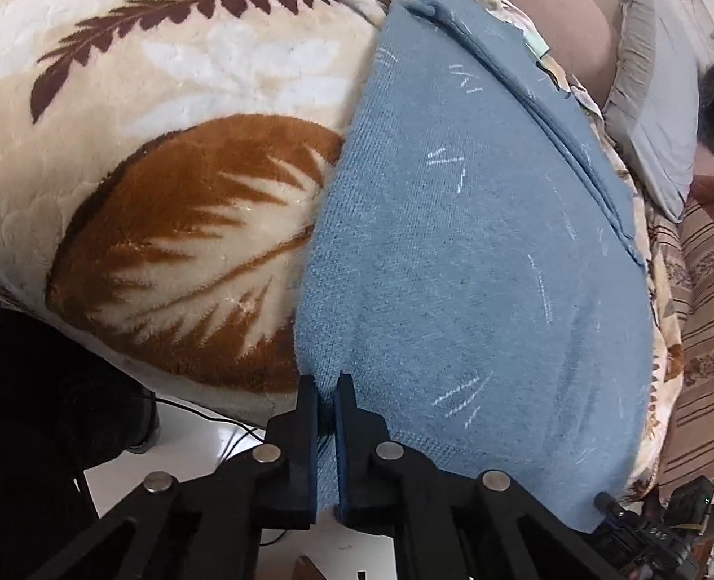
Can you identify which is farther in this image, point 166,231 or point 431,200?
point 431,200

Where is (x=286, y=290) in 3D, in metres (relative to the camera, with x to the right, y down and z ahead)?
(-0.025, 0.000, 0.121)

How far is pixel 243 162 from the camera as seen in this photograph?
0.116 metres

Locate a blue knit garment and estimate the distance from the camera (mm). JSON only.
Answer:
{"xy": [468, 245], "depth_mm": 170}

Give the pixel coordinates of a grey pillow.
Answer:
[654,94]

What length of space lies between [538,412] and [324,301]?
167 mm

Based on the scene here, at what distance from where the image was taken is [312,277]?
0.384ft

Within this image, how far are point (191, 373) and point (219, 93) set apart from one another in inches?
4.37

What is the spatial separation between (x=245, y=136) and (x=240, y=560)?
131 mm

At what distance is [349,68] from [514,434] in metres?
0.226

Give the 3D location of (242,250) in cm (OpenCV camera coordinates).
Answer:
(-3.9, -1.4, 11.4)

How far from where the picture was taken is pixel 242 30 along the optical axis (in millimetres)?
127

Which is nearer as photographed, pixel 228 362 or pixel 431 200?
pixel 228 362

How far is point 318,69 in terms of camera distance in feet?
0.483

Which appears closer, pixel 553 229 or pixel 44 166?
pixel 44 166

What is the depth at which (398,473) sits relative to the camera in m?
0.070

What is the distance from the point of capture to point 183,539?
53 mm

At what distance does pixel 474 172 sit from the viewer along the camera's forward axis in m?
0.184

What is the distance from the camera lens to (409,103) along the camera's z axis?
0.169 metres
